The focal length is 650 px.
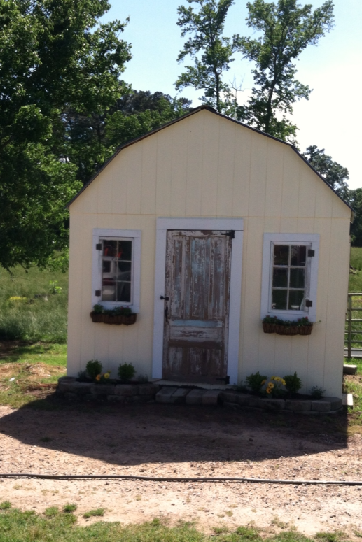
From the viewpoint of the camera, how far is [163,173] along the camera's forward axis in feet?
29.7

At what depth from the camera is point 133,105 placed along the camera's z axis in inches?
2065

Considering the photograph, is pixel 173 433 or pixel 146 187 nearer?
pixel 173 433

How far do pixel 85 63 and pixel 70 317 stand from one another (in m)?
9.28

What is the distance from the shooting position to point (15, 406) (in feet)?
28.1

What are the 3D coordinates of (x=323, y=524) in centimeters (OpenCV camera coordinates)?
(103, 184, 469)

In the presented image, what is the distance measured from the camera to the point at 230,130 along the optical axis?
888 centimetres

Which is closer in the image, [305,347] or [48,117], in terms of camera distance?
[305,347]

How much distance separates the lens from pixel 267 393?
27.9 ft

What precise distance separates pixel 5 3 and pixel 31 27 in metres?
0.79

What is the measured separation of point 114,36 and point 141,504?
15.1 m

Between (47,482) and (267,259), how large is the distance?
14.3 ft

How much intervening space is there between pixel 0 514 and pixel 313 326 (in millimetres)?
5005

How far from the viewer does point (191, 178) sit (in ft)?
29.5

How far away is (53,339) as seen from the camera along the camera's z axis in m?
15.0

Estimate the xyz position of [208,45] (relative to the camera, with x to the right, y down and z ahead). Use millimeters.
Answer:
(1216, -10032, 29321)

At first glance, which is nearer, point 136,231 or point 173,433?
point 173,433

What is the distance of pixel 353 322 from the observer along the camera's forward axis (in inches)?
592

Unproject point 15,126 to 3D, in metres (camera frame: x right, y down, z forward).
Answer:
(-3.37, -2.94, 13.34)

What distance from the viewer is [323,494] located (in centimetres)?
534

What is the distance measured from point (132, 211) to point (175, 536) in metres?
5.48

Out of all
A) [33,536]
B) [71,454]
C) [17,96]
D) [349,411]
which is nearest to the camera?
[33,536]

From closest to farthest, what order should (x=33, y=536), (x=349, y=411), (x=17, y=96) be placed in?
(x=33, y=536)
(x=349, y=411)
(x=17, y=96)
